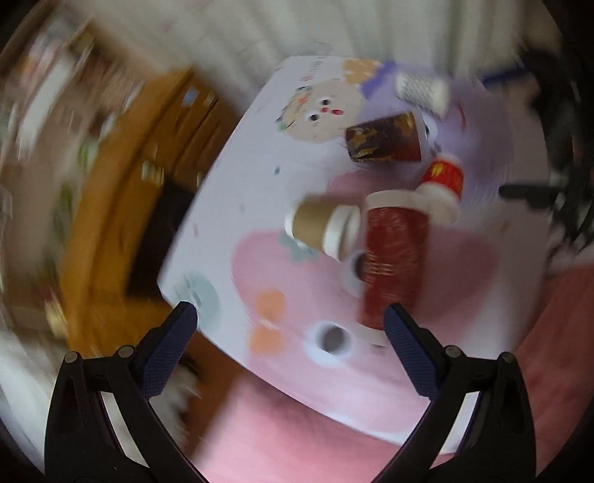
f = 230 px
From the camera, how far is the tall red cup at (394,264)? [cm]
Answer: approx. 22 centimeters
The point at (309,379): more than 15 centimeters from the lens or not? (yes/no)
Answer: yes
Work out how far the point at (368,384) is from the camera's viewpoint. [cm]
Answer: approx. 27 centimeters
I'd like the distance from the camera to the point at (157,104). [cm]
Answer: approx. 62 centimeters
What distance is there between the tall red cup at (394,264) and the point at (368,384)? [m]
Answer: approx. 0.19 meters
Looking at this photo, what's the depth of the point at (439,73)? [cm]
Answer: approx. 33 centimeters
